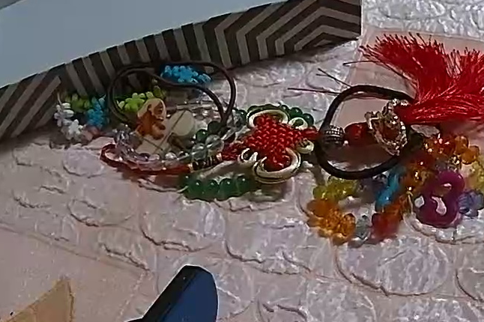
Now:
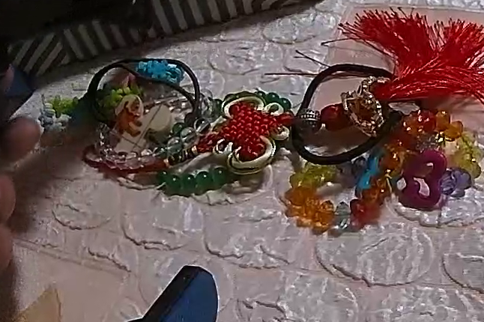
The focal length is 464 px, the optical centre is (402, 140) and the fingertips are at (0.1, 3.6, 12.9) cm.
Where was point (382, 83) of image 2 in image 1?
[404, 106]
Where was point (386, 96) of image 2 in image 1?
[408, 119]
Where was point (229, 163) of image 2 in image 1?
[254, 172]
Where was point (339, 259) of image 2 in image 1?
[358, 269]
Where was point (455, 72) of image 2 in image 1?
[473, 99]
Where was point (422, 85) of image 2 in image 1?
[442, 110]
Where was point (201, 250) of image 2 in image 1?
[222, 253]
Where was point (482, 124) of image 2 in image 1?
out of view
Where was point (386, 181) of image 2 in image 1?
[407, 198]
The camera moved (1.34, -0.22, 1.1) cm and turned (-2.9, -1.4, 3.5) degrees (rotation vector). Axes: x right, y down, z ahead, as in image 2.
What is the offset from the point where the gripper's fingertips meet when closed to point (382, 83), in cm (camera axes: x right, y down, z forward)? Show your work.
Match in image 1: (404, 106)
Lens distortion: small
Without the rotation = (404, 106) rotated by (2.9, 1.4, -3.5) degrees = (413, 82)
Disparity in x = 413 − 382 = 31 px
Pixels from centre = 413 − 402 = 11 px
Depth = (focal length × move right − pixels from centre × move ahead) ÷ disparity = (464 × 1.34 − 11 × 1.1) ÷ 31 = (621.76 − 12.1) ÷ 31 = 609.66 ÷ 31 = 19.7 cm
Right of the camera = (x − centre x) × depth ÷ focal length = (382 − 402) × 19.7 ÷ 464 = -0.8 cm
Down from the camera = (y − centre y) × depth ÷ focal length = (83 − 140) × 19.7 ÷ 464 = -2.4 cm
Offset = (right, down, depth) − fingertips = (-0.8, -2.4, 19.7) − (0.1, 3.6, 12.9) = (-0.9, -6.0, 6.8) cm
Between the fingers? no
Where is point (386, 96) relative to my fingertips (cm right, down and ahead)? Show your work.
Match in image 1: (408, 119)
Lens distortion: small
Without the rotation = (408, 119) rotated by (2.9, 1.4, -3.5) degrees = (417, 95)
Disparity in x = 417 − 386 = 31 px
Pixels from centre = 417 − 402 = 15 px
Depth = (focal length × move right − pixels from centre × move ahead) ÷ disparity = (464 × 1.34 − 15 × 1.1) ÷ 31 = (621.76 − 16.5) ÷ 31 = 605.26 ÷ 31 = 19.5 cm
Right of the camera = (x − centre x) × depth ÷ focal length = (386 − 402) × 19.5 ÷ 464 = -0.7 cm
Down from the camera = (y − centre y) × depth ÷ focal length = (96 − 140) × 19.5 ÷ 464 = -1.8 cm
Offset = (right, down, depth) − fingertips = (-0.7, -1.8, 19.5) − (0.1, 3.6, 12.9) = (-0.8, -5.4, 6.6) cm
Between the fingers? no
